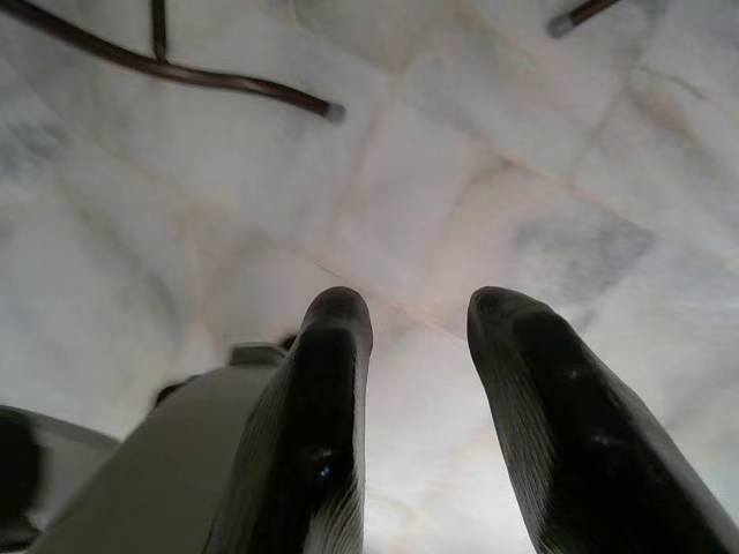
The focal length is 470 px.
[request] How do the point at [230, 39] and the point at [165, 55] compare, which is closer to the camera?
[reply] The point at [165, 55].
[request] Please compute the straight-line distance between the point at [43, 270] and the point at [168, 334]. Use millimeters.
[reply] Roughly 275 millimetres.
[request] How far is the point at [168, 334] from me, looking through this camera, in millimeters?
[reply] Roughly 681 millimetres.
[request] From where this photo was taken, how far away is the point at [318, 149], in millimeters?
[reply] Roughly 679 millimetres.
